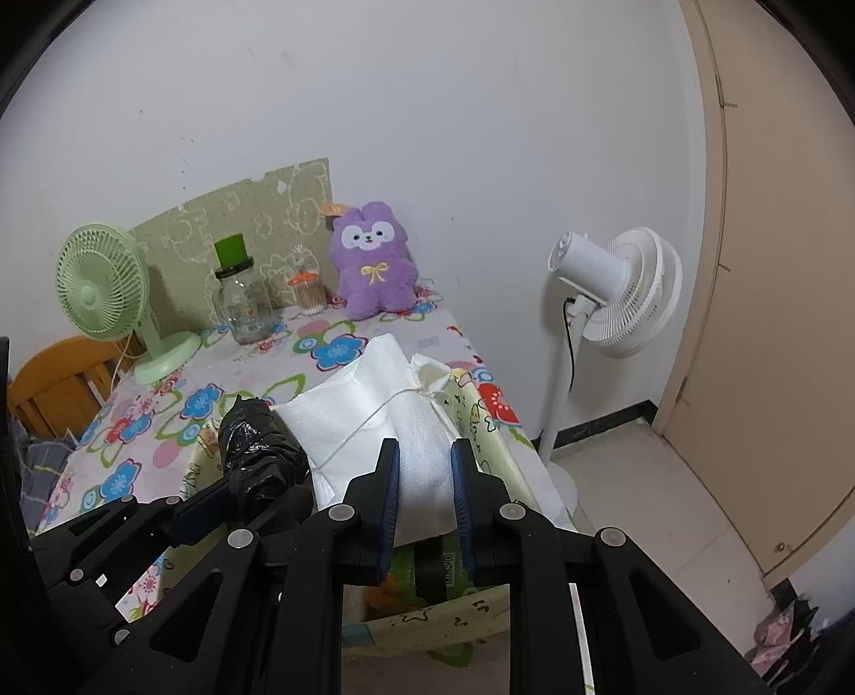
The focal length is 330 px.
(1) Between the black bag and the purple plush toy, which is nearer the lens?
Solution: the black bag
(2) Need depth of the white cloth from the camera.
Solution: 13.5cm
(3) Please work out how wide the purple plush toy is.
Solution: 12.4cm
